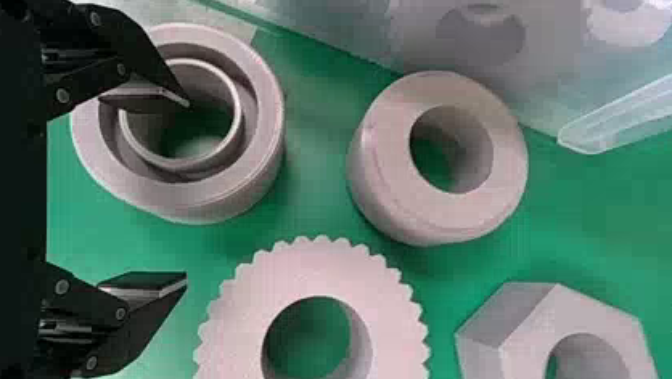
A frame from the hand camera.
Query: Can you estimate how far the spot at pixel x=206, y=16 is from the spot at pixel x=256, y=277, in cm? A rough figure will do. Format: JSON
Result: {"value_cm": 18}
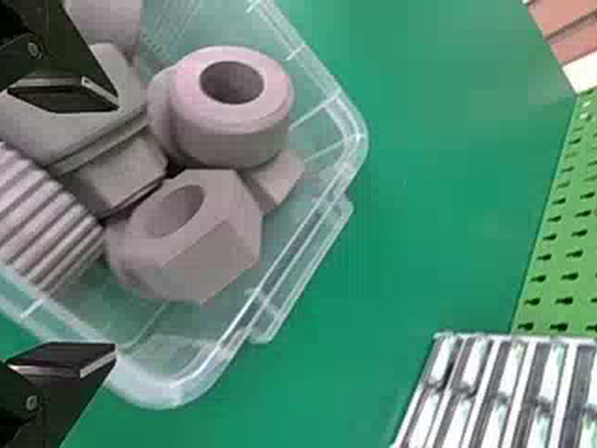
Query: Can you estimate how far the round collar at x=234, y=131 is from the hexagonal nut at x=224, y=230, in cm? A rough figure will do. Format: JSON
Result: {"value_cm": 8}
